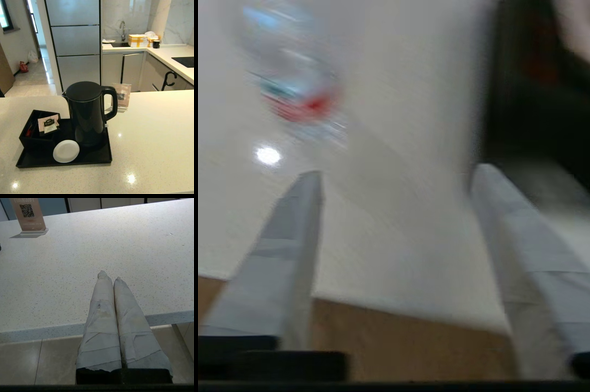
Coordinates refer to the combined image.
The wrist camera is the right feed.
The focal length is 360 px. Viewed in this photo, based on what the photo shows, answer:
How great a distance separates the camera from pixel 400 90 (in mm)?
387

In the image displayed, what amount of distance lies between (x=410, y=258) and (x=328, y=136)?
0.151m

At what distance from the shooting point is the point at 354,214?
13.49 inches

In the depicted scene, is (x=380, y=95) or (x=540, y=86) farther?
(x=380, y=95)

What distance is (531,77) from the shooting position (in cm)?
28.5

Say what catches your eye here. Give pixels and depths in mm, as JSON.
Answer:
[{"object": "bottle", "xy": [295, 93], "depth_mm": 257}]

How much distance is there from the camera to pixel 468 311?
1.035 feet

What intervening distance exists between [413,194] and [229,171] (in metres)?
0.191

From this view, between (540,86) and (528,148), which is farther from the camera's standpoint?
(528,148)

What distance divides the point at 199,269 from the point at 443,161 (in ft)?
0.851

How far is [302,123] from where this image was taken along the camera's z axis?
300 mm

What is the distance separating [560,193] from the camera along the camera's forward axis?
34.6 centimetres

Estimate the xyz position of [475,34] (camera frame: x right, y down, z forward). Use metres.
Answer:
(0.091, -0.183, 0.412)

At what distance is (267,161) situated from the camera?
36.1 centimetres

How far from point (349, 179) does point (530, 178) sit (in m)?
0.176

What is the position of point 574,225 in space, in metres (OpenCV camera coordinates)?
(0.165, 0.028, 0.339)

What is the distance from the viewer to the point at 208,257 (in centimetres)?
33.0

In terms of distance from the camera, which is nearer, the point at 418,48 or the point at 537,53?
the point at 537,53
